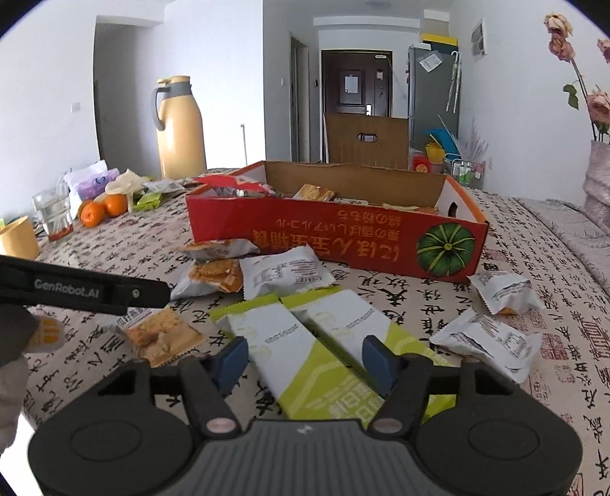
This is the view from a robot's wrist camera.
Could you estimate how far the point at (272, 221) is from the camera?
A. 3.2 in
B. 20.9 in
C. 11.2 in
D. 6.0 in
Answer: C.
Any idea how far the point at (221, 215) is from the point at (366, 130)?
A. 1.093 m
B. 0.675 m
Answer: A.
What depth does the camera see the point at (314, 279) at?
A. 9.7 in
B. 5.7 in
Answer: A.
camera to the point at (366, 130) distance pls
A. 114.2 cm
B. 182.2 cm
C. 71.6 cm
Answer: A.
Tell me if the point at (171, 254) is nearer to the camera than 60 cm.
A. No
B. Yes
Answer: B.
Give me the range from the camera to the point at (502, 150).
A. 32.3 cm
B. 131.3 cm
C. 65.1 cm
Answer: B.
